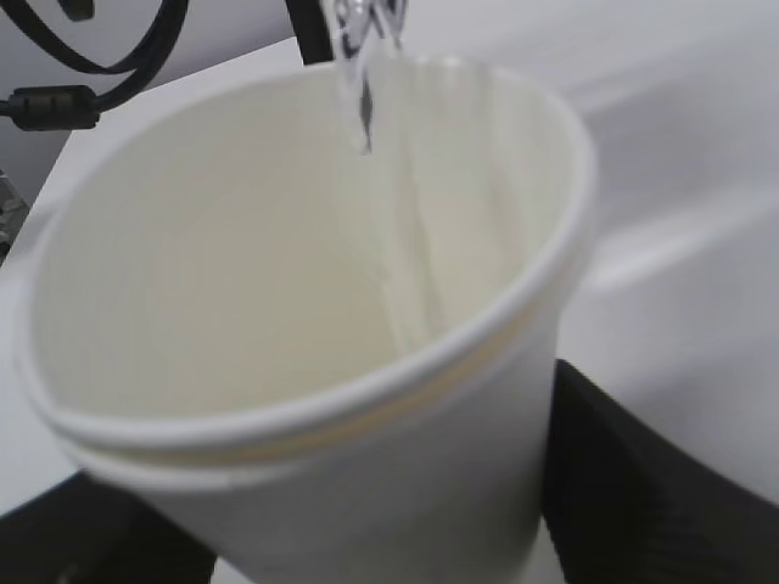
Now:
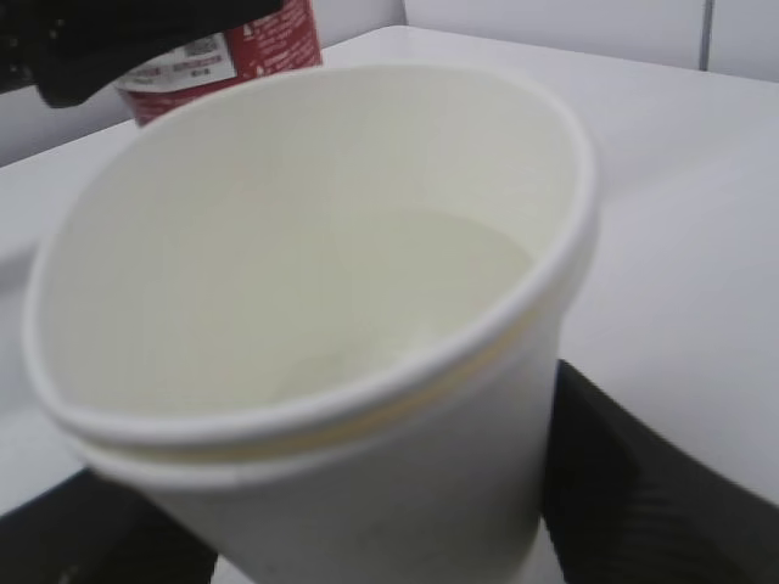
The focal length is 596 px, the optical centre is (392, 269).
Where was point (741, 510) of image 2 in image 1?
on the gripper
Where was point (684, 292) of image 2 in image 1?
out of view
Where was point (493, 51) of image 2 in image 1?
out of view
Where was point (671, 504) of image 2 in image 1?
on the gripper
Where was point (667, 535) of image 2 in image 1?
on the gripper
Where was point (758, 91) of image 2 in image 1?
out of view
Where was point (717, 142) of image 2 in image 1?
out of view
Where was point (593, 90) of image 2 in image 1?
out of view
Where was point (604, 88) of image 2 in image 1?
out of view
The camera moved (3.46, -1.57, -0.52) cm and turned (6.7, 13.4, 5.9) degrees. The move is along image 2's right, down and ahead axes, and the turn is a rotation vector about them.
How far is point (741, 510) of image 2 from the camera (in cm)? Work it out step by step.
In image 1: it moves with the camera, so can't triangulate
Depth ~ 6.8 cm
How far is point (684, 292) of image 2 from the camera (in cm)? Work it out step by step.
In image 1: out of view, so can't triangulate
Depth ~ 24.2 cm
